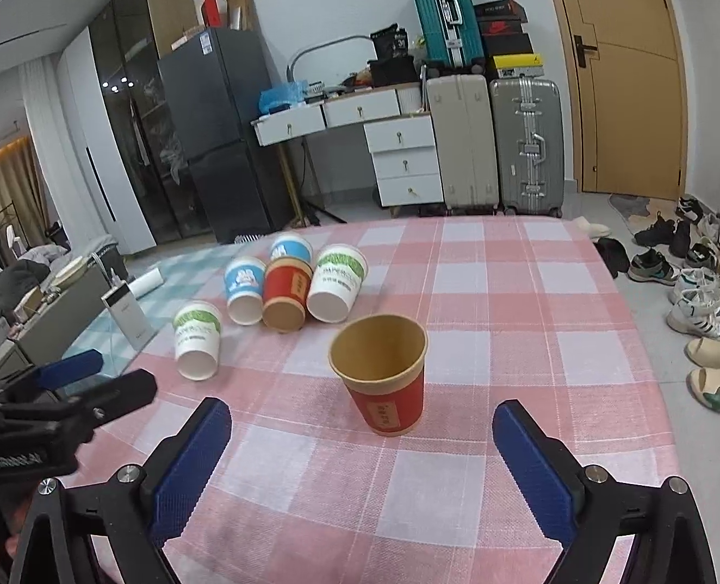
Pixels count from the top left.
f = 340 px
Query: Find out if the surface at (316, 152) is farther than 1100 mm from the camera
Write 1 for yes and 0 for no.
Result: 1
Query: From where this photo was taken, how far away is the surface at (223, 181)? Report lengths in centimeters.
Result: 205.0 cm
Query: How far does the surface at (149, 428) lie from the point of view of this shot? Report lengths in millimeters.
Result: 330 mm
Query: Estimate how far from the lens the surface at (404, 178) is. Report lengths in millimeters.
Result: 1779 mm
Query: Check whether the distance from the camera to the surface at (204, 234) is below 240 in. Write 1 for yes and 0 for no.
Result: 1
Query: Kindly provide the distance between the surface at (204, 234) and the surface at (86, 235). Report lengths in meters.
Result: 1.540 m
